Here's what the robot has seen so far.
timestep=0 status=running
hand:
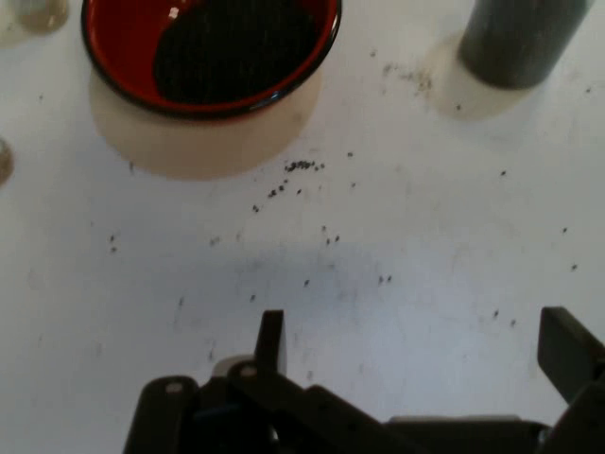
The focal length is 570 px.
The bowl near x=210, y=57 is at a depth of three hundred eighty millimetres.
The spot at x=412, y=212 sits three hundred fifty-eight millimetres from the camera.
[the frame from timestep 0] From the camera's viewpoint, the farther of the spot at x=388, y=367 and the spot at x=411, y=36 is the spot at x=411, y=36.
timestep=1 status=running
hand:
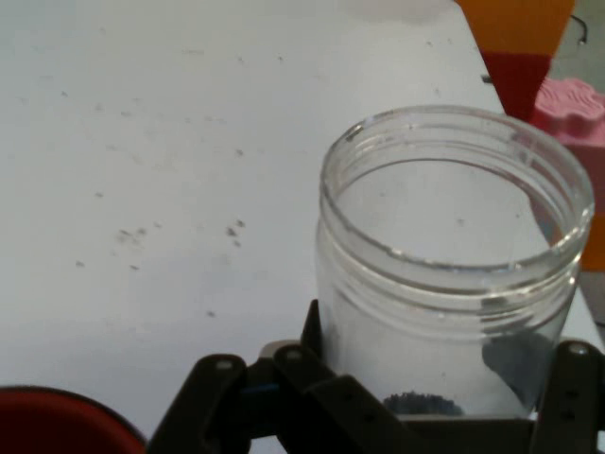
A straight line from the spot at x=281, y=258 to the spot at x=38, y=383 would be one hundred sixty-four millimetres long.
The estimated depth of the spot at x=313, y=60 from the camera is five hundred eighty-eight millimetres.
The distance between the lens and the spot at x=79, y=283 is three hundred seventy-three millimetres.
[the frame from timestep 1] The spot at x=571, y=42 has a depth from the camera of one thousand eight hundred eighty-eight millimetres.
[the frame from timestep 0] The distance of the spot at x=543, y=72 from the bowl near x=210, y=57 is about two hundred eighteen millimetres.
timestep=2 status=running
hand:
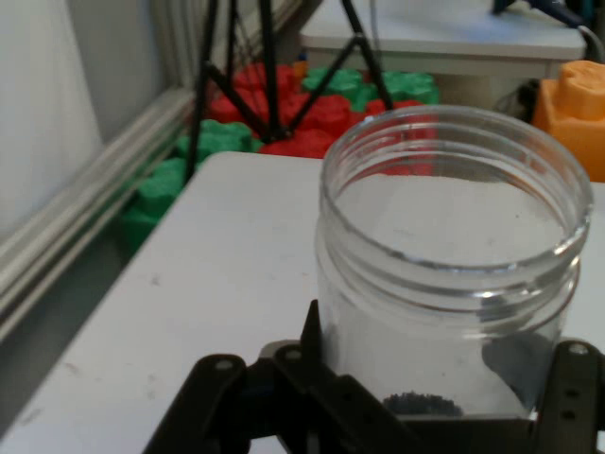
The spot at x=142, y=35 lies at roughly nine hundred eighty-two millimetres from the camera.
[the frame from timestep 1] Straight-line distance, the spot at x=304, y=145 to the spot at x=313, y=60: one hundred forty-four millimetres.
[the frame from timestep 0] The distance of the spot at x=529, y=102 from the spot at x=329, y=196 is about one hundred fifty-one millimetres.
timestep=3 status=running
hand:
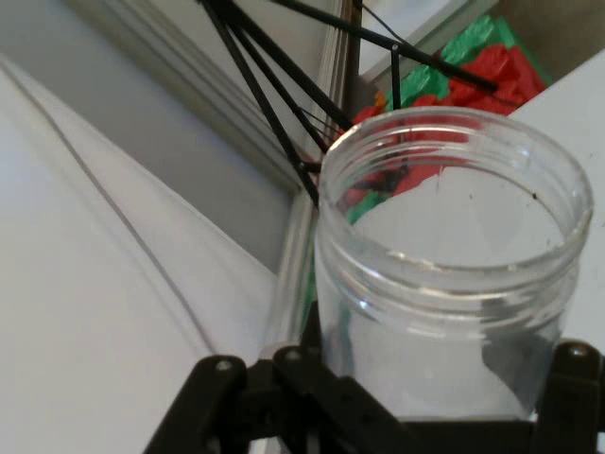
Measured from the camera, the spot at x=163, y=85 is one thousand sixty-two millimetres away.
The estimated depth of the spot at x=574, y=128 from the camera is six hundred seventy-one millimetres.
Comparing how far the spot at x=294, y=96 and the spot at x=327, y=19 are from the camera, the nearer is the spot at x=327, y=19.
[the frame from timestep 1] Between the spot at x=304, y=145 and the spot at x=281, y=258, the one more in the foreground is the spot at x=281, y=258.
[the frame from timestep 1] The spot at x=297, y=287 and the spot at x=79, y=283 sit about one hundred forty-one millimetres from each other.
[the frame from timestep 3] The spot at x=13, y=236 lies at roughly six hundred eighty-four millimetres from the camera.
